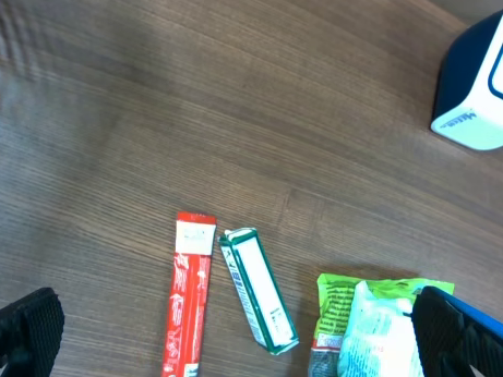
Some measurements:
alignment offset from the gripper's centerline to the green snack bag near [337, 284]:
0.086 m to the right; 0.144 m down
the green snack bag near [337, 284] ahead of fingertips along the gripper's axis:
0.167 m
